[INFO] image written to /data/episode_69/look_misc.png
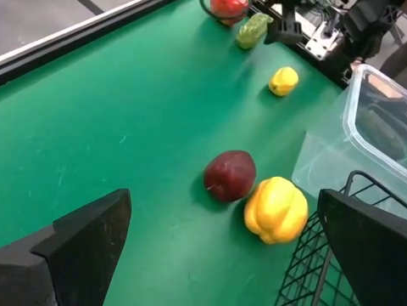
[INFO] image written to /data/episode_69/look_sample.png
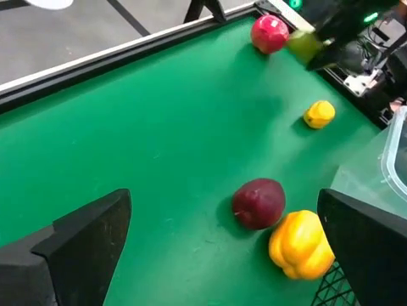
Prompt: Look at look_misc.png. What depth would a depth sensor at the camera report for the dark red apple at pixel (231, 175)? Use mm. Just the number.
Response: 347

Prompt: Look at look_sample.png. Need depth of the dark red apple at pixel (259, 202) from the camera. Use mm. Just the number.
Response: 346

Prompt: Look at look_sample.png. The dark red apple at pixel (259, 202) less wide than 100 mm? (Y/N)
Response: Y

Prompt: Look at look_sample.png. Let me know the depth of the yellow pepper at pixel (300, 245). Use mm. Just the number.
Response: 327

